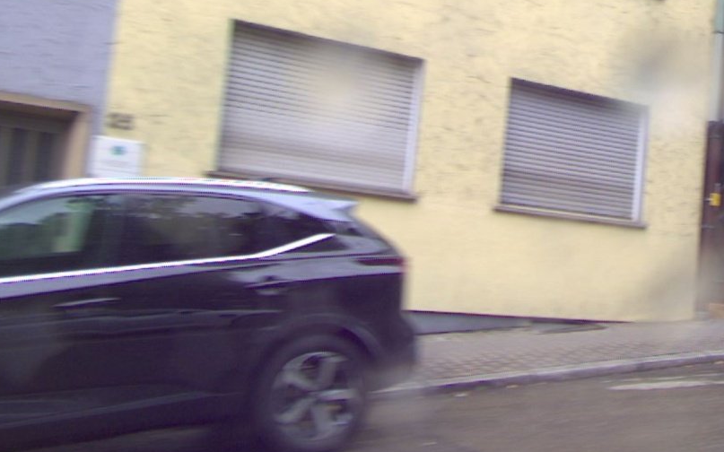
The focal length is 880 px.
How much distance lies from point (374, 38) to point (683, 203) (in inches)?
172

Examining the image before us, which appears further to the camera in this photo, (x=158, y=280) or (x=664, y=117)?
(x=664, y=117)

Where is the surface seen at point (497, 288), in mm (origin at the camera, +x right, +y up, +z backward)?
(1477, -654, -9528)

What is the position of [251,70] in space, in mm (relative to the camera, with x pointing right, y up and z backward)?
(-1018, 1435, -8669)

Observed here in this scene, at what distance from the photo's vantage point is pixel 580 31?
9.77 m

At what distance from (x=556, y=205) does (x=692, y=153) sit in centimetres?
214

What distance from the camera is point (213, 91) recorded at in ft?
27.9

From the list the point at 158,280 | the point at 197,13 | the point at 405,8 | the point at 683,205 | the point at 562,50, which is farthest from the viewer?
the point at 683,205

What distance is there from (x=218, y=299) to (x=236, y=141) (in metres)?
3.66

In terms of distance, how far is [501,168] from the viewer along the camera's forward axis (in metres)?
9.74

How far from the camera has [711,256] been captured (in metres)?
12.1

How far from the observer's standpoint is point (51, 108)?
8143mm

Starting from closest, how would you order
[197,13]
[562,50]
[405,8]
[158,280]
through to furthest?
[158,280], [197,13], [405,8], [562,50]

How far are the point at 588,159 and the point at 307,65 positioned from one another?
346 centimetres

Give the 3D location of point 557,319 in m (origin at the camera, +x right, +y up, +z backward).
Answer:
(2.15, -1.00, -9.55)

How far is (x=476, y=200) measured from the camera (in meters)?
9.38

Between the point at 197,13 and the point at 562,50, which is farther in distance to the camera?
the point at 562,50

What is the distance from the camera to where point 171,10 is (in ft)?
27.0

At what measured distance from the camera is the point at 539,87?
32.1 ft

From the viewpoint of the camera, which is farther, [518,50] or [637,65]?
[637,65]

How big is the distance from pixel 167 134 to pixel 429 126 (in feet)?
8.47

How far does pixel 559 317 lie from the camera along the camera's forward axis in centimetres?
970

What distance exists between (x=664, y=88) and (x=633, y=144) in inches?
31.2
